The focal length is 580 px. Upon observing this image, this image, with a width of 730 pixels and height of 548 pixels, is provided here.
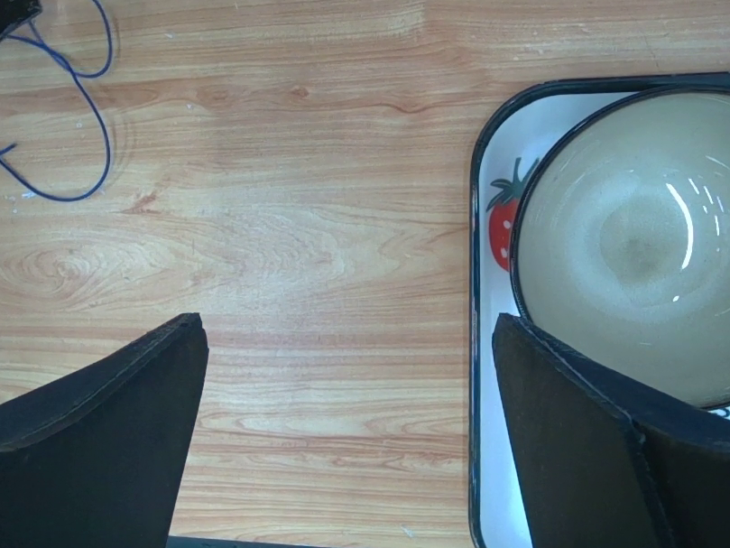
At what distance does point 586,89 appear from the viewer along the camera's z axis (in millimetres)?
277

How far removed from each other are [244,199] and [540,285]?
167 millimetres

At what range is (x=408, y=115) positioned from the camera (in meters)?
0.30

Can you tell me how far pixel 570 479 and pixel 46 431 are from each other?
3.17 inches

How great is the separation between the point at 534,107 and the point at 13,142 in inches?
11.70

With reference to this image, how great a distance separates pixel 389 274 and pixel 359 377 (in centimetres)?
6.1

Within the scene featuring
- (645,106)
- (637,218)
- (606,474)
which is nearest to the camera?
(606,474)

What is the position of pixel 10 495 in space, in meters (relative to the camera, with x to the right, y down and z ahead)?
(-0.041, 0.025, 0.065)

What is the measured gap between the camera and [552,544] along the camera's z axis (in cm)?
10.8

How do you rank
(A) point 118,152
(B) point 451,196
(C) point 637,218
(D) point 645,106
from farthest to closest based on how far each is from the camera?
(A) point 118,152 > (B) point 451,196 > (C) point 637,218 > (D) point 645,106

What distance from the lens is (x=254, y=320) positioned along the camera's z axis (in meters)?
0.33

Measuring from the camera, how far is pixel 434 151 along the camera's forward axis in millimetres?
306

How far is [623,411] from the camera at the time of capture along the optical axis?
84 mm

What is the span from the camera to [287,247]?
1.062 ft

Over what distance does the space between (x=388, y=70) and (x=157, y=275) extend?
17.5 centimetres

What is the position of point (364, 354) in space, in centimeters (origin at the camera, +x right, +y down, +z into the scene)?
(-0.1, 4.4, 32.6)

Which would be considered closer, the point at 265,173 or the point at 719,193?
the point at 719,193

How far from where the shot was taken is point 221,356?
33.8 centimetres

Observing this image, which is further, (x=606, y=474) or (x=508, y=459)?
(x=508, y=459)

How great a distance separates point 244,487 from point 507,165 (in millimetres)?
237

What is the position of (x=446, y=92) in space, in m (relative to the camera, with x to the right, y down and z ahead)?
(0.042, -0.094, 0.301)

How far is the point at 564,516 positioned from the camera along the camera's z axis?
0.333 ft
